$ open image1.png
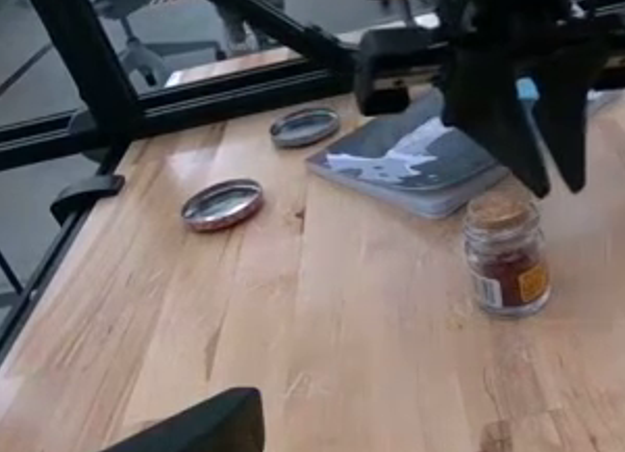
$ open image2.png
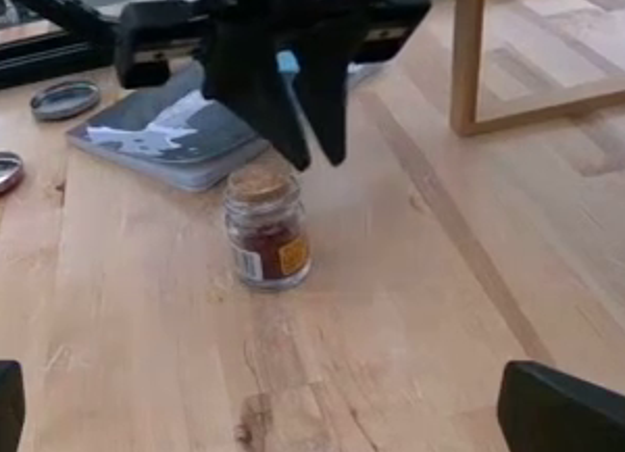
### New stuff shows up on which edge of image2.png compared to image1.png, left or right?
right

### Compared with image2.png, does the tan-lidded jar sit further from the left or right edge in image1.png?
left

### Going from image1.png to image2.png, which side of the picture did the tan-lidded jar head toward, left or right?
left

